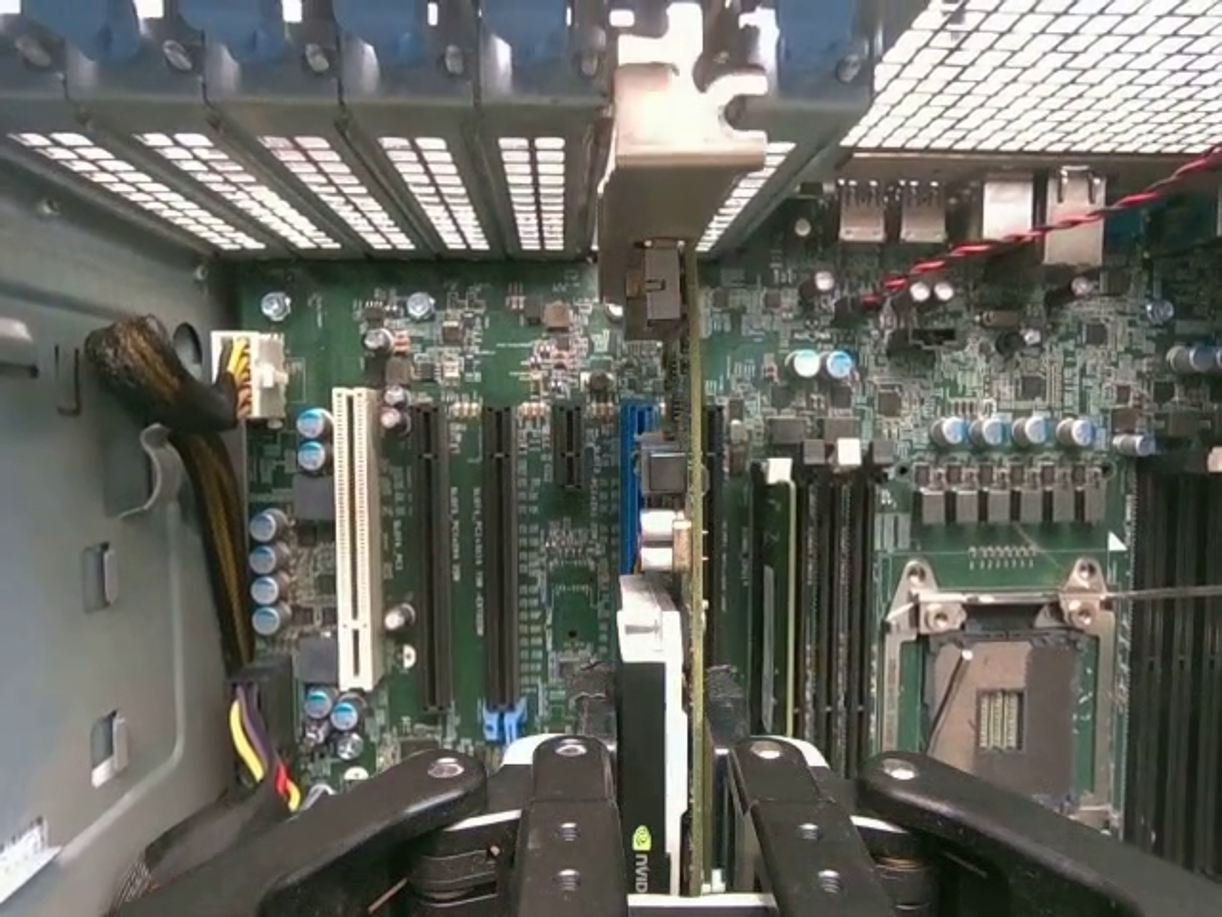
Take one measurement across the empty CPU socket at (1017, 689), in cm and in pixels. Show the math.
Physical size ≈ 7.6 cm
Edge pixels: (884, 689), (1112, 689)
Apparent size = 1112 − 884 = 228 px
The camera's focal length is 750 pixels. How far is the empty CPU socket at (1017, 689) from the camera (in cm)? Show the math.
Distance = focal length × physical size / apparent size = 750 × 7.6 / 228 = 25.0 cm
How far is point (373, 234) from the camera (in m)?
0.193
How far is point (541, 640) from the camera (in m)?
0.231
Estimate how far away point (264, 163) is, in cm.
13.9
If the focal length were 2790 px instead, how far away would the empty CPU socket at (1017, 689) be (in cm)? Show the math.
Distance = focal length × physical size / apparent size = 2790 × 7.6 / 228 = 93.0 cm
